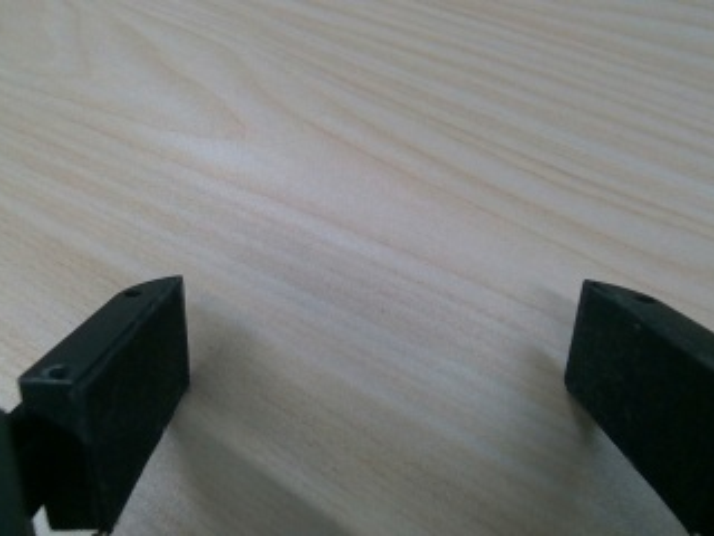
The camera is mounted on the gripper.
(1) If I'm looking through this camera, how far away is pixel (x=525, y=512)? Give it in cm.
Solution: Maybe 9.6cm.
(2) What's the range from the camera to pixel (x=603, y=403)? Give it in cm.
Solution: About 8.2cm from the camera.
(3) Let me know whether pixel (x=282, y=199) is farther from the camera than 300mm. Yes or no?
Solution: no
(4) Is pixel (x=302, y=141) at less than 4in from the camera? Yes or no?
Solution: no
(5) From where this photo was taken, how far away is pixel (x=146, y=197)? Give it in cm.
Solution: Around 12.5cm.
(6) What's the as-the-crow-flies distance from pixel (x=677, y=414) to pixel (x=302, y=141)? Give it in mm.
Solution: 105mm
